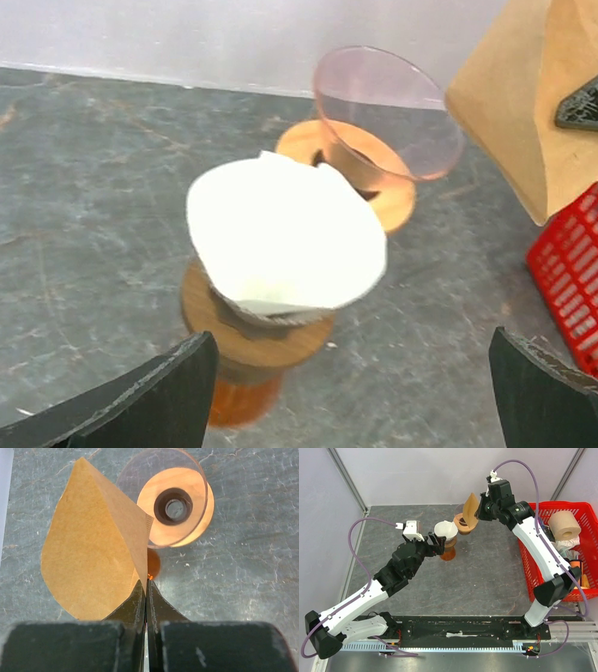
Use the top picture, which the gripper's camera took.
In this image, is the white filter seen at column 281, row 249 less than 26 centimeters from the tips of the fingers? Yep
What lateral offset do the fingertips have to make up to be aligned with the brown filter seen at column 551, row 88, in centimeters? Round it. 10 centimeters right, approximately.
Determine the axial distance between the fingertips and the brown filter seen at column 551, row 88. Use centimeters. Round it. That'd be 16 centimeters.
